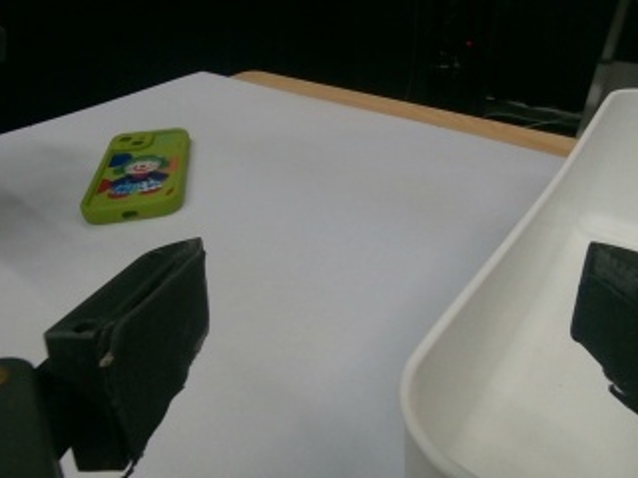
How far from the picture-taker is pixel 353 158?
1.338 ft

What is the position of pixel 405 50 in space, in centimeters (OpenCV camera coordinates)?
(30.8, -66.6, 150.8)

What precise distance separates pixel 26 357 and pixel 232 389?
118mm

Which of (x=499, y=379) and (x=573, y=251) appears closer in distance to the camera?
(x=499, y=379)

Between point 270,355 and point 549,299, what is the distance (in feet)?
0.530

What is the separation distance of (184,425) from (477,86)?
75.32 inches

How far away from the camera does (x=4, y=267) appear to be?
0.308 metres

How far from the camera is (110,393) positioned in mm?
63

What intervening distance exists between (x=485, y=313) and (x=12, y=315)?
0.892ft

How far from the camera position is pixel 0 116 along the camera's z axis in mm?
1002

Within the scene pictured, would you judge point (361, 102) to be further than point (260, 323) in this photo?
Yes

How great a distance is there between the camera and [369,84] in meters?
1.658

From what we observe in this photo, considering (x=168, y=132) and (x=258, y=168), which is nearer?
(x=258, y=168)

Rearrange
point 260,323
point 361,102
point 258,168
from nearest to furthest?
1. point 260,323
2. point 258,168
3. point 361,102

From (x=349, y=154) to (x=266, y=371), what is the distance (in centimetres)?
25.0

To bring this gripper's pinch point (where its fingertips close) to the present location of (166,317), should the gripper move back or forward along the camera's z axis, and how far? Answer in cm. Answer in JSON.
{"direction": "back", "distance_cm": 3.5}

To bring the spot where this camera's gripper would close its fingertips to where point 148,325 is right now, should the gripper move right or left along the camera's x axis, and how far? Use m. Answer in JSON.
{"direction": "left", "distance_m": 0.043}

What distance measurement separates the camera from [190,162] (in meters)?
0.420

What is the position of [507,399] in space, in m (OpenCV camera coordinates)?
(0.088, 0.075, 0.197)

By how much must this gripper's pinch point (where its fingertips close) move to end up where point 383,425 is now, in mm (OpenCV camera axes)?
(14, 78, 83)

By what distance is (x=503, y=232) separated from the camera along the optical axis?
0.301 m

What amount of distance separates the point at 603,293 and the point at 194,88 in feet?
1.986

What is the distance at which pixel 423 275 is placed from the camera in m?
0.271

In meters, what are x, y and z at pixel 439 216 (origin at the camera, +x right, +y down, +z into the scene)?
(0.091, -0.017, 0.323)

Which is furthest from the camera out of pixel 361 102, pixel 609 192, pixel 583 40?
pixel 583 40

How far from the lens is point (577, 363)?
0.209 metres

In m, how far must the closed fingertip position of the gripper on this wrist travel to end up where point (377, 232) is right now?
0.202
